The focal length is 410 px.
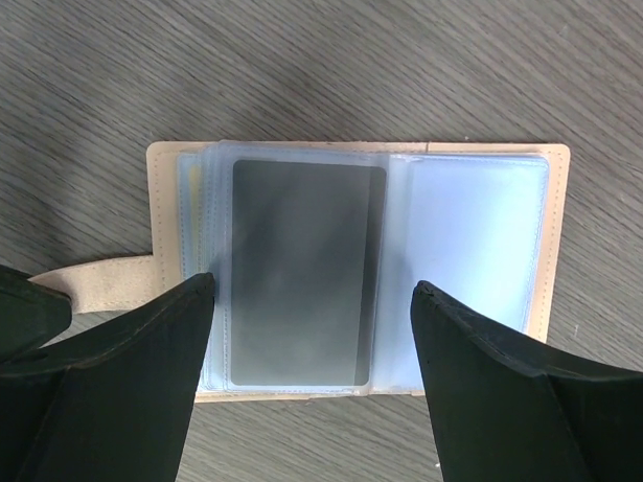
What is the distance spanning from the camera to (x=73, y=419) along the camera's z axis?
0.212ft

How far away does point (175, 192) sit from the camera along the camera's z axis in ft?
0.49

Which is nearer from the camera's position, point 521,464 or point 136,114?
point 521,464

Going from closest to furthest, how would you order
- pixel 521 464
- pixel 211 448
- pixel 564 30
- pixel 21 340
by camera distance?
pixel 521 464, pixel 21 340, pixel 564 30, pixel 211 448

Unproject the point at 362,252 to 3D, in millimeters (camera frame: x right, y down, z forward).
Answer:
(15, 4, 156)

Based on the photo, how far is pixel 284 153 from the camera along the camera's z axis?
147mm

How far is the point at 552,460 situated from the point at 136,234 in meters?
0.14

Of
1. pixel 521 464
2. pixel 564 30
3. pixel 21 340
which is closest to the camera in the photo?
pixel 521 464

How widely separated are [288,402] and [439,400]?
0.08 meters

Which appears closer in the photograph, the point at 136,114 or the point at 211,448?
the point at 136,114

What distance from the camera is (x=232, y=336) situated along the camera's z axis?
0.16m

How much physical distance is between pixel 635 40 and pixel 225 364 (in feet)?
0.65

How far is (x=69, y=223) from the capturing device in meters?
0.15

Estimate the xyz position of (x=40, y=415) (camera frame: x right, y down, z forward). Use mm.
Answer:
(-40, 25, 57)

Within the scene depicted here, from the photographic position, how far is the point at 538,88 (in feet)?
0.51

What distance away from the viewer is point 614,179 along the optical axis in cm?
16.4

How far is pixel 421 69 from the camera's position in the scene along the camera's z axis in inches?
5.85

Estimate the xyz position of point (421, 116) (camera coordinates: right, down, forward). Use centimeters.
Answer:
(3.7, -4.6, 15.2)

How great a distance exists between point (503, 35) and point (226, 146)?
10.9 centimetres

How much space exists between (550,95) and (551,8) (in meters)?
0.03

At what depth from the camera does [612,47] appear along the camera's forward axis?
0.502 feet

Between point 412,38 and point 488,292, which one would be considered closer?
point 412,38
